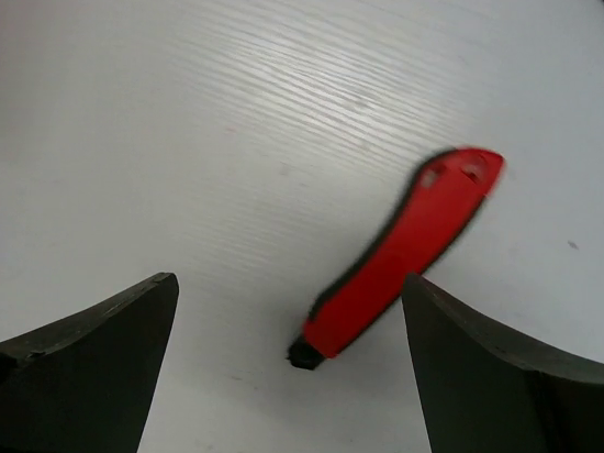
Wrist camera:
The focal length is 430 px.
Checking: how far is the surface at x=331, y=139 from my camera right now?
approximately 9.5 inches
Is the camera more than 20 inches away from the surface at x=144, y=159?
no
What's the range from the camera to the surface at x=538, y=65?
approximately 8.9 inches
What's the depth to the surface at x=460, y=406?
approximately 3.7 inches
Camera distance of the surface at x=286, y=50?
approximately 9.4 inches
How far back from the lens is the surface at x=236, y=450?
approximately 10.6 inches
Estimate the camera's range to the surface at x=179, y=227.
approximately 10.1 inches
